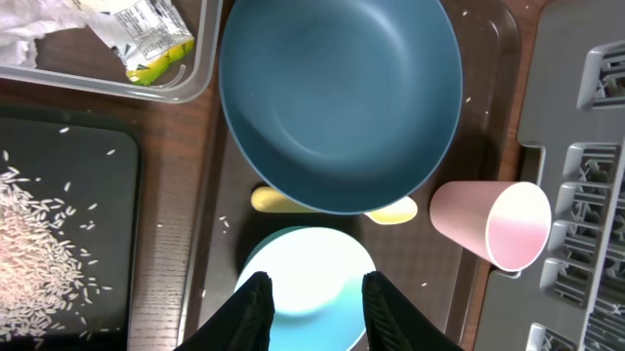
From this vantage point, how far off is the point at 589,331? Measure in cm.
29.8 cm

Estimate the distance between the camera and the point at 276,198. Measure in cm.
27.3 cm

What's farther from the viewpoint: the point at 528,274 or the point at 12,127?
the point at 528,274

